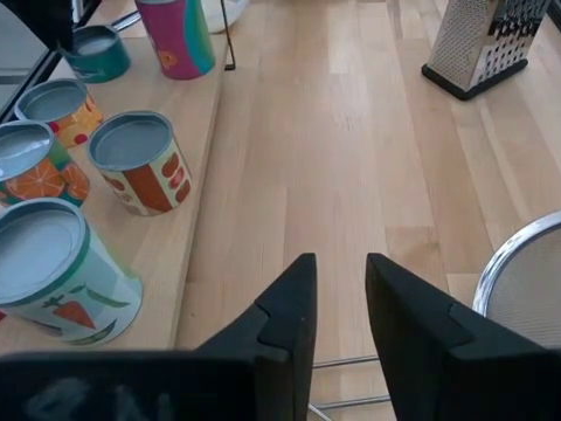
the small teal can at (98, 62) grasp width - 5.9 centimetres
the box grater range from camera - 38.9 centimetres
